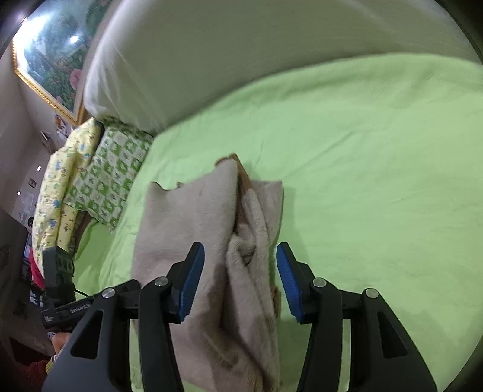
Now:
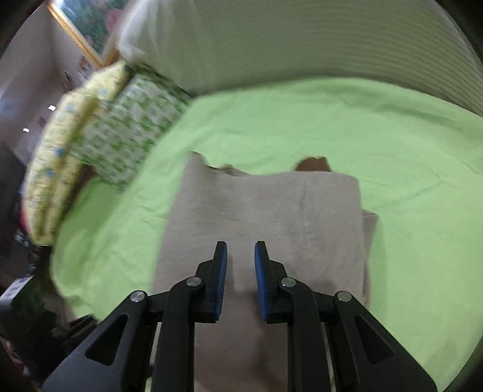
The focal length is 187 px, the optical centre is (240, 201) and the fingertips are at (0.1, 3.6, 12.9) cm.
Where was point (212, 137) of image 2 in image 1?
[168, 165]
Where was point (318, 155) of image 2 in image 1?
[229, 154]
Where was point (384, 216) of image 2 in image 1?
[294, 181]
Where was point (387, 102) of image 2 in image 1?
[288, 88]
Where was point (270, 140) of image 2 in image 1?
[205, 154]
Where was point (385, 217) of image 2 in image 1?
[296, 181]
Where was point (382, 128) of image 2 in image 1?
[287, 111]
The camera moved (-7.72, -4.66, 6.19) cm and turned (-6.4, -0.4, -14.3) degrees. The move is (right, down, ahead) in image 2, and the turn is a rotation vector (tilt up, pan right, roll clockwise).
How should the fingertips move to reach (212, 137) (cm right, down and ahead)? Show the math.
Match in image 1: (168, 165)
Lens distortion: too large to triangulate
Depth ≈ 32.3 cm
Right of the camera ≈ -5.1 cm
Down from the camera ≈ -11.5 cm
Offset = (right, down, depth) - fingertips = (-5.1, -11.5, 32.3) - (0.1, 3.6, 12.9) = (-5.2, -15.1, 19.4) cm
Would closing now pinch that exact spot? no
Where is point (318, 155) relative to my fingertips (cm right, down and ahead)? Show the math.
Match in image 1: (229, 154)
Lens distortion: too large to triangulate
Depth ≈ 20.9 cm
Right of the camera ≈ 9.5 cm
Down from the camera ≈ -5.5 cm
Offset = (right, down, depth) - fingertips = (9.5, -5.5, 20.9) - (0.1, 3.6, 12.9) = (9.4, -9.1, 8.0) cm
Would closing now pinch that exact spot? no
